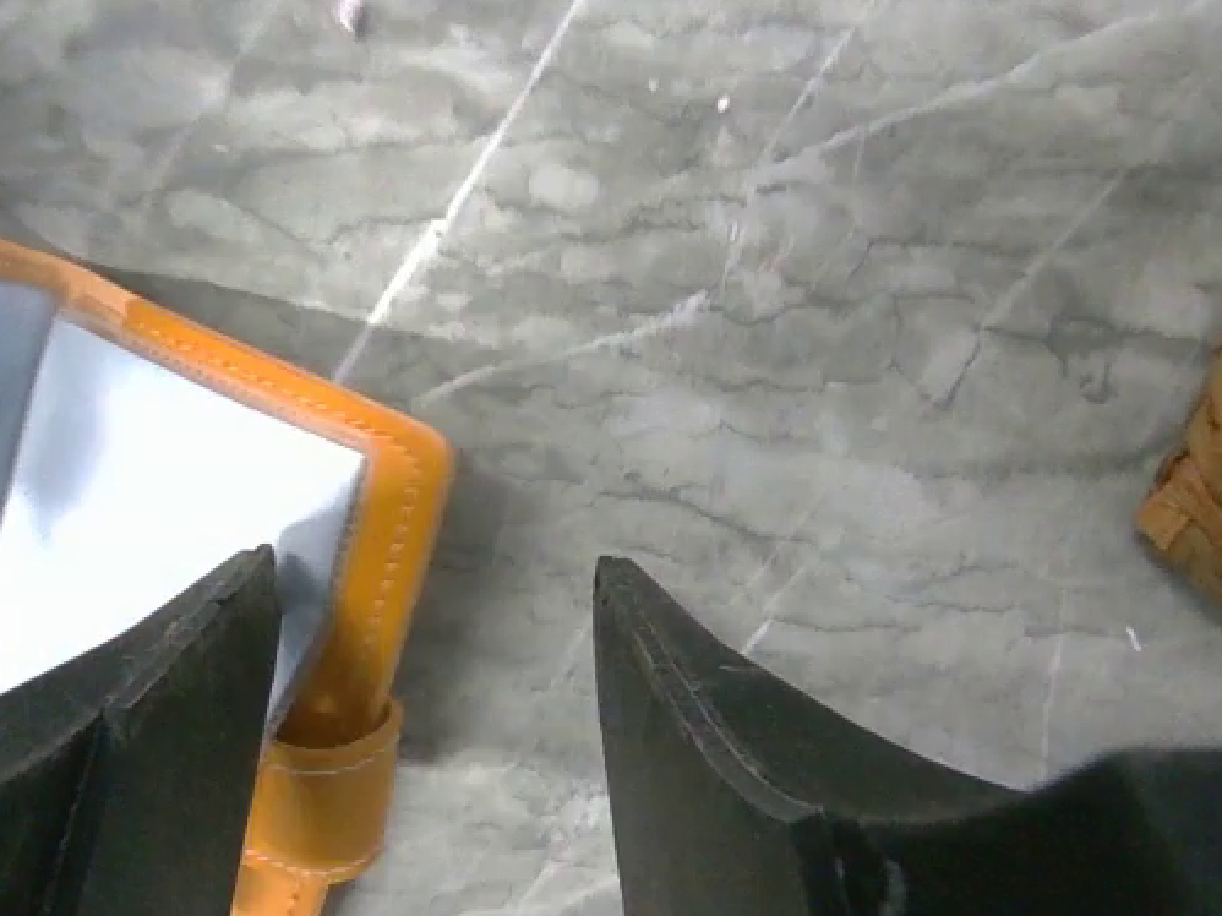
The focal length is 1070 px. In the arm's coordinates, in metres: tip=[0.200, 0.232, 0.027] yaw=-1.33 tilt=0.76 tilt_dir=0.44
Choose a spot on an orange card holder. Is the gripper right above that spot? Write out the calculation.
Orange card holder: at (326, 767)
Spot straight below the gripper: (437, 569)
Offset right in the picture ≈ -0.014 m
Offset up in the picture ≈ -0.026 m
Picture right, in the arm's axes = (cos(yaw), sin(yaw)) = (cos(-1.33), sin(-1.33)) = (0.238, -0.971)
Picture up, in the arm's axes = (-sin(yaw), cos(yaw)) = (0.971, 0.238)
Move = offset right · picture right + offset up · picture up = -0.014 · (0.238, -0.971) + (-0.026) · (0.971, 0.238) = (-0.029, 0.007) m
Goal = tip + move = (0.200, 0.232) + (-0.029, 0.007) = (0.171, 0.239) m
Distance to move = √((-0.029)² + 0.007²) = 0.030 m
Lined up (within 0.02 m)? 0.030 ≥ 0.02, so no
